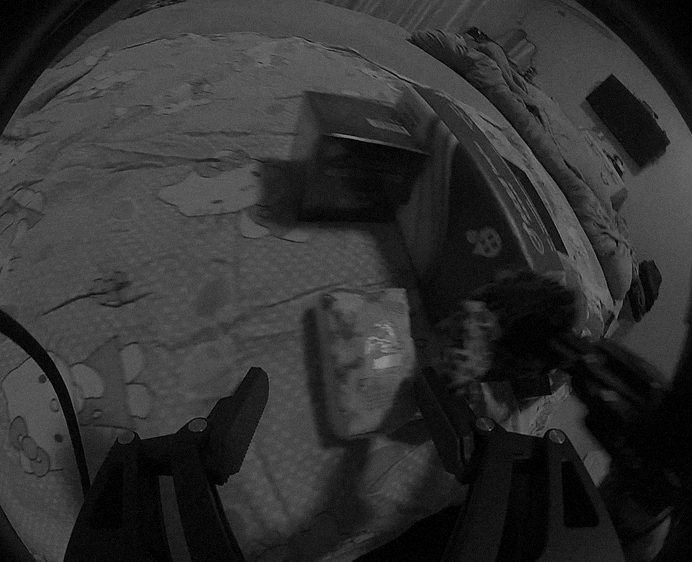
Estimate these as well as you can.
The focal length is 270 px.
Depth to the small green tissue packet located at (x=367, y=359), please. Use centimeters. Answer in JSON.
{"result_cm": 12.0}
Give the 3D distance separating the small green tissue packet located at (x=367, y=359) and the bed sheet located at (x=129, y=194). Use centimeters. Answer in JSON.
{"result_cm": 18.3}
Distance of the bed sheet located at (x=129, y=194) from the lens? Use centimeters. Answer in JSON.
{"result_cm": 12.4}
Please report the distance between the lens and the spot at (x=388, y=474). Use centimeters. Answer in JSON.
{"result_cm": 12.7}
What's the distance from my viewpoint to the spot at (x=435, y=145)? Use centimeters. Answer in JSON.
{"result_cm": 14.7}
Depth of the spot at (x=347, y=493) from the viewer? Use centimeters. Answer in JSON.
{"result_cm": 11.5}
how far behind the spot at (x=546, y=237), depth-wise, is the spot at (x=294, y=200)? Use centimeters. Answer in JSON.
{"result_cm": 4.4}
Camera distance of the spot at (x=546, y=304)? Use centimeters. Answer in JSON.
{"result_cm": 10.1}
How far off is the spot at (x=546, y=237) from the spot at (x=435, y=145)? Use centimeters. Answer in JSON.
{"result_cm": 9.5}
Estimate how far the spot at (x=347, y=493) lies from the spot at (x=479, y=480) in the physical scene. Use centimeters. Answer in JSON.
{"result_cm": 9.1}
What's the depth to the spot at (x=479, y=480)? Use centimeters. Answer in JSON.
{"result_cm": 5.1}
